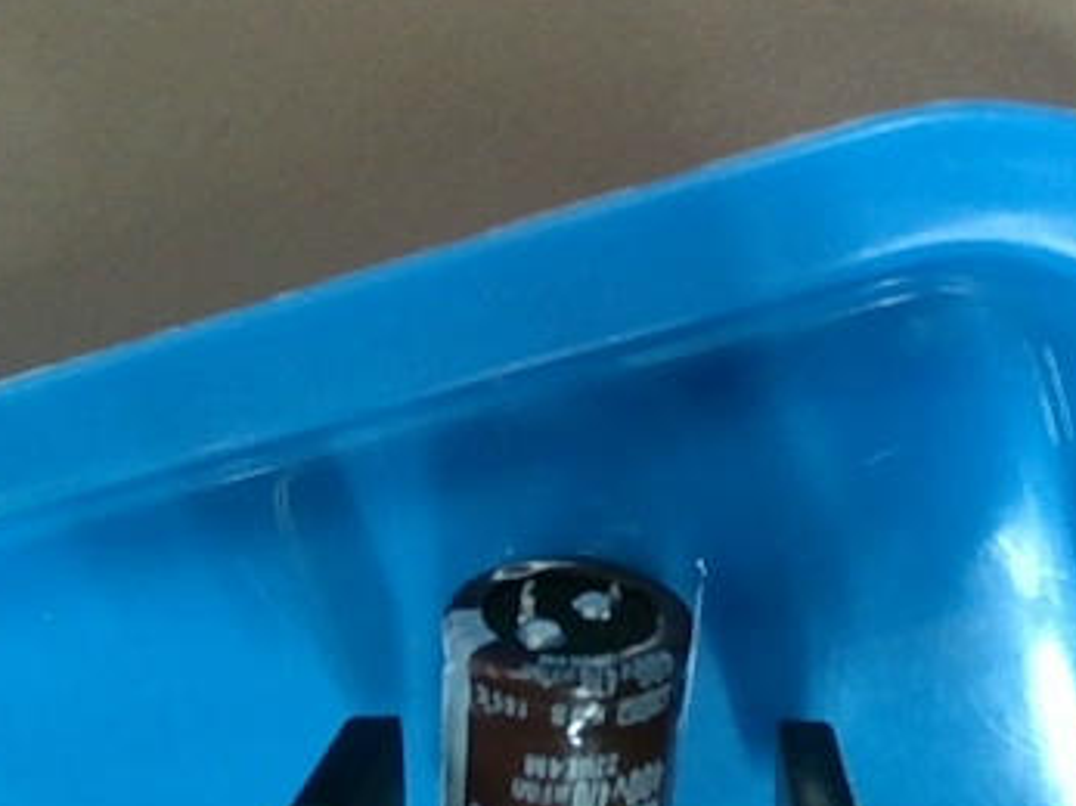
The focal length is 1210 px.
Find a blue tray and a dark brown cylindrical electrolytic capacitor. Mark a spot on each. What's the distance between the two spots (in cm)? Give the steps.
Blue tray: pixel (956, 395), depth ≈ 14.7 cm
Dark brown cylindrical electrolytic capacitor: pixel (565, 652), depth ≈ 13.8 cm
Offset across the image ≈ 5.5 cm
Depth offset = 14.7 - 13.8 = 0.9 cm
Straight-line distance = sqrt(offset across the image^2 + depth offset^2) = sqrt(5.5^2 + 0.9^2) = 5.6 cm
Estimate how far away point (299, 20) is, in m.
0.146
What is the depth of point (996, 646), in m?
0.156
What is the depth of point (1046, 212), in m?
0.110
